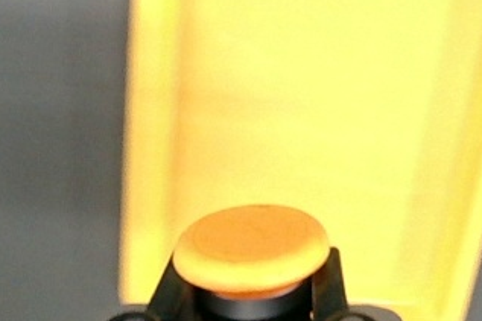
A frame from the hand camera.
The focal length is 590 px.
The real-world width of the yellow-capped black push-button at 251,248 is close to 3.8 cm.
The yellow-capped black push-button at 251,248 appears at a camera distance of 14.2 cm.
